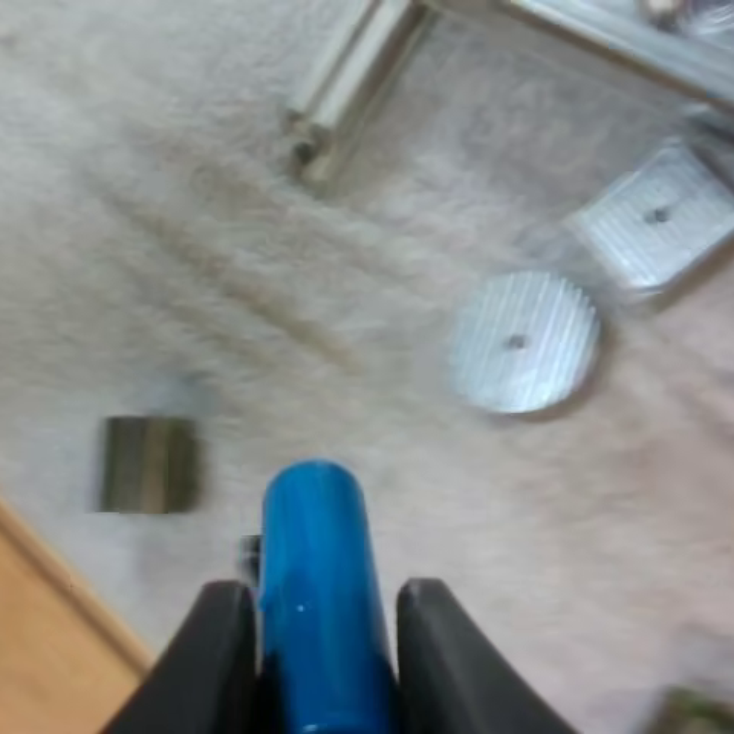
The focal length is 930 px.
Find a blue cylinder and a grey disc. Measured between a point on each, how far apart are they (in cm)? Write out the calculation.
Blue cylinder: pixel (324, 649), depth ≈ 9.7 cm
Grey disc: pixel (526, 337), depth ≈ 30.9 cm
Gap in the image plane ≈ 8.9 cm
Depth gap = 30.9 - 9.7 = 21.2 cm
Total distance = sqrt(gap in the image plane^2 + depth gap^2) = sqrt(8.9^2 + 21.2^2) = 23.0 cm
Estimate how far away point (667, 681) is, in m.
0.299
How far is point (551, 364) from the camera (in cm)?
30.4
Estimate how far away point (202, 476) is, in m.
0.405
